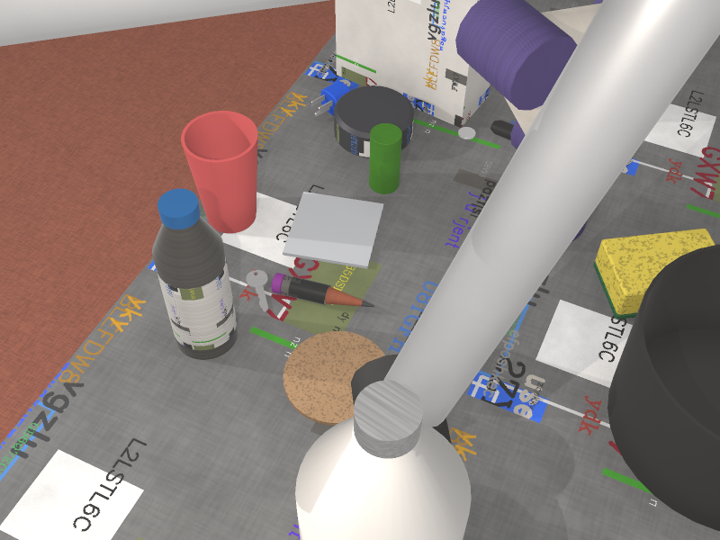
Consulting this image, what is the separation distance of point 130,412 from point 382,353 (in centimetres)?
21.9

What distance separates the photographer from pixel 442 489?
407 mm

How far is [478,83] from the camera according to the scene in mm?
938

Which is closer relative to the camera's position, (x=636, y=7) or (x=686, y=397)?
(x=636, y=7)

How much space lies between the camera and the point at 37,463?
69.7cm

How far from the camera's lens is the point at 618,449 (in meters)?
0.709

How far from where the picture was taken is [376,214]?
866 millimetres

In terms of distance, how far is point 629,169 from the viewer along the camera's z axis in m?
0.916

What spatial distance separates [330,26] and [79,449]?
191.2cm

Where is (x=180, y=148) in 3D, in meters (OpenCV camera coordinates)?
(-0.434, -0.293, 2.106)

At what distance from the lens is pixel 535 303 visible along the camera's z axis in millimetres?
803

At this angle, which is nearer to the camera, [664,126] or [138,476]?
[138,476]

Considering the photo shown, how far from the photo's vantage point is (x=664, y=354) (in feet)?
2.505

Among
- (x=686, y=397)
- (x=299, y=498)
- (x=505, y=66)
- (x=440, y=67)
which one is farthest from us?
(x=440, y=67)

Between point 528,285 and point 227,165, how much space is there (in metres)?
0.406

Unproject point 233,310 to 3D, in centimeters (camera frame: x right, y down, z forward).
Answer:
(-10.9, 3.5, 74.8)

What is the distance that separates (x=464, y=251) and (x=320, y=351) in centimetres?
34.1
